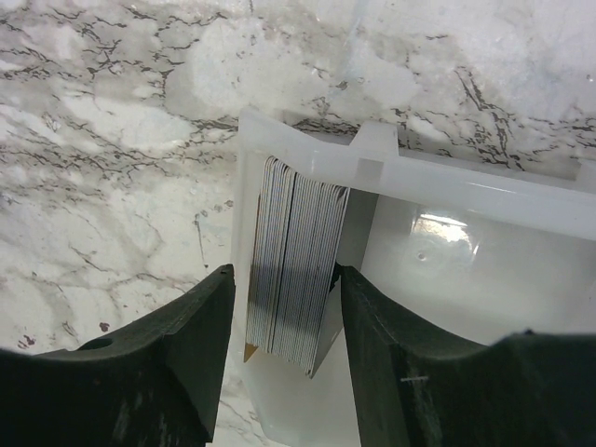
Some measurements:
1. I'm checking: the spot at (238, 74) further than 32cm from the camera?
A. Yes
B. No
B. No
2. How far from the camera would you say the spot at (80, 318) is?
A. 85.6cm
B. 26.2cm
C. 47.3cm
B. 26.2cm
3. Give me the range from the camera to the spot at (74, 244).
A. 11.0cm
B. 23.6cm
B. 23.6cm
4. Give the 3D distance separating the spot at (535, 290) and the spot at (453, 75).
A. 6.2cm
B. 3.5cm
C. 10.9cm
C. 10.9cm
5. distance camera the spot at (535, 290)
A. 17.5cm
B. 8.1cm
A. 17.5cm
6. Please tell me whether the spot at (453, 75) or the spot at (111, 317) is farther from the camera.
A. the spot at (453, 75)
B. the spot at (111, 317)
B. the spot at (111, 317)
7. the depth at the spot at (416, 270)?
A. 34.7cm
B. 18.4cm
B. 18.4cm
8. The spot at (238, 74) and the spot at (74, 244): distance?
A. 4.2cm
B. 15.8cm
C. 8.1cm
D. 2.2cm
B. 15.8cm
